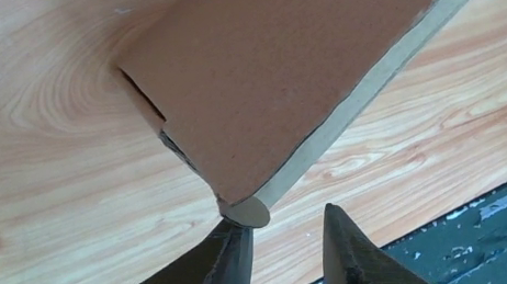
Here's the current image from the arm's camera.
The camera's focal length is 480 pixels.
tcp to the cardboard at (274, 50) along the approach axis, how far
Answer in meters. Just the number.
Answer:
0.040
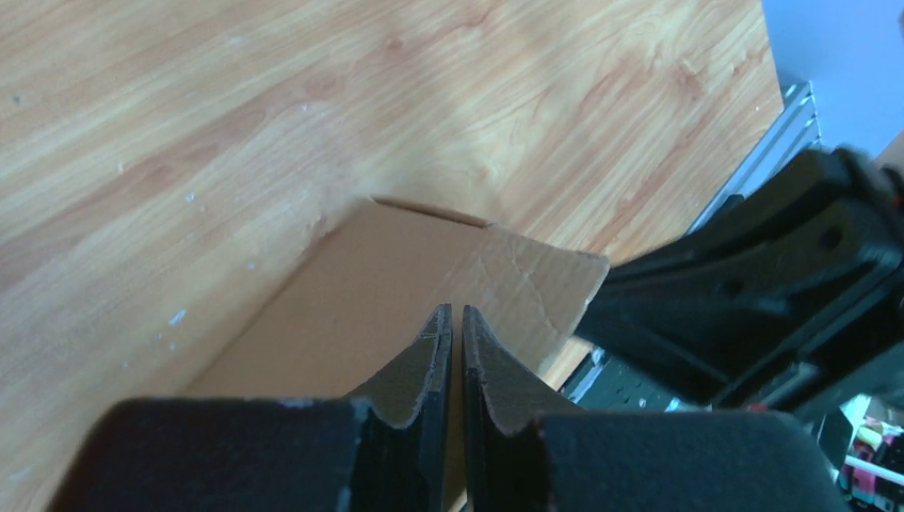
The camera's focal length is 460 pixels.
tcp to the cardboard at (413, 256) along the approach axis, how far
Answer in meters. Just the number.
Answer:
0.051
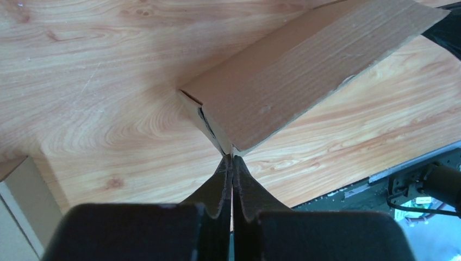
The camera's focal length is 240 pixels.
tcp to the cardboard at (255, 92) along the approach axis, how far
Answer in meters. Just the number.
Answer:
0.039
